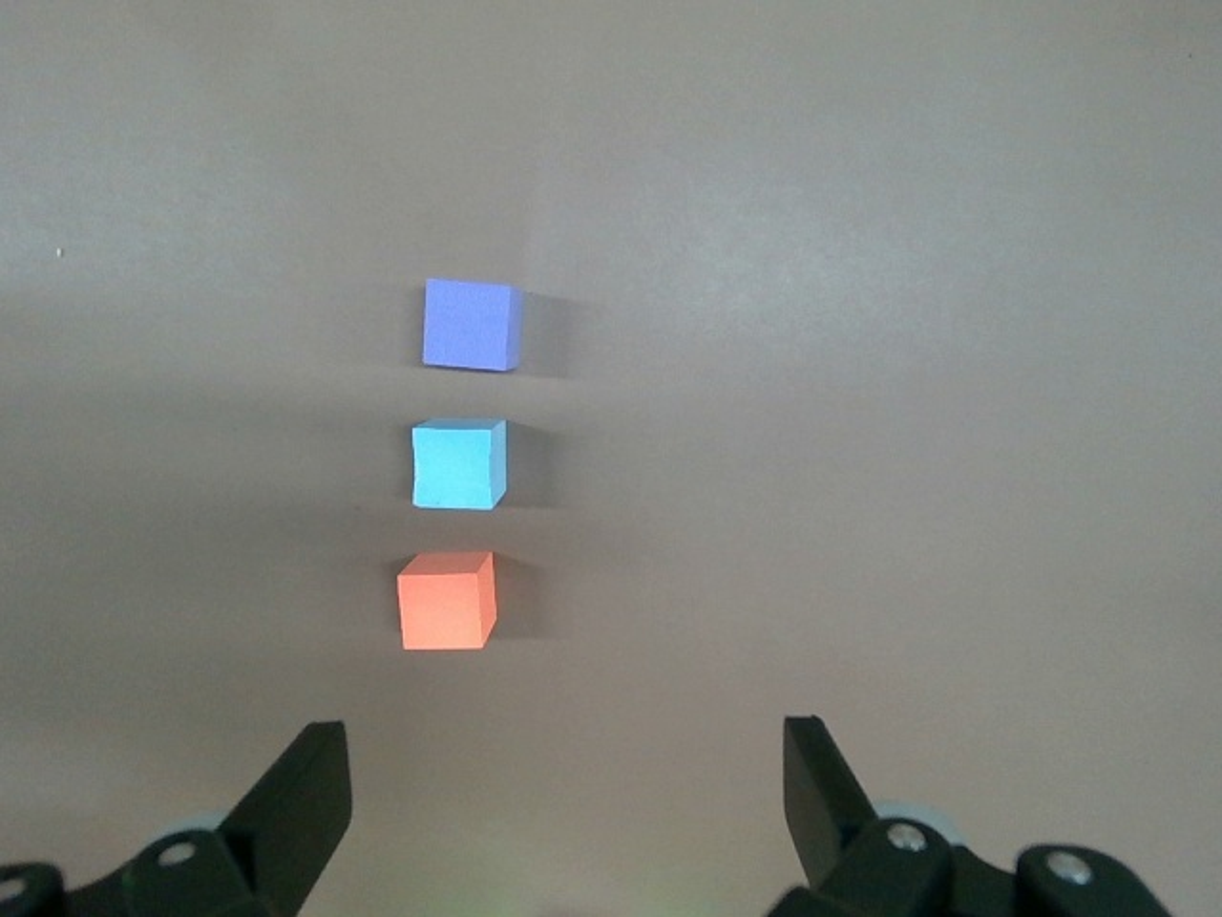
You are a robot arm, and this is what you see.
Input: Give me the width of the blue block near (461, 453), please.
Output: Approx. 69 millimetres
Input: Roughly how far is the blue block near (461, 453) from the orange block near (447, 591) in the actual scene?
Output: Approx. 108 millimetres
